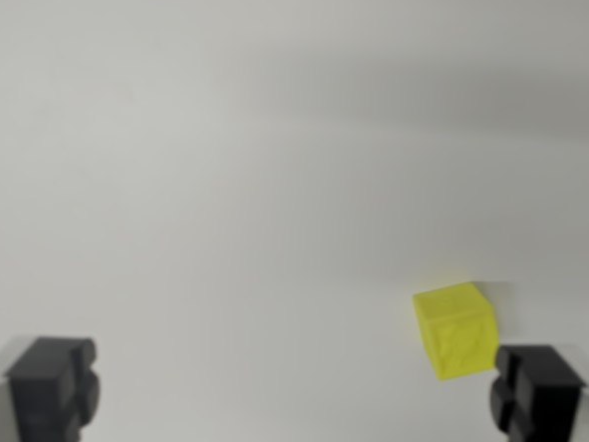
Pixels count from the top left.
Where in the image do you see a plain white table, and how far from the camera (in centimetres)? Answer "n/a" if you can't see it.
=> (272, 179), 42.9cm
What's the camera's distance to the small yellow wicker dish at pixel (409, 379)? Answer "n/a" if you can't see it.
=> n/a
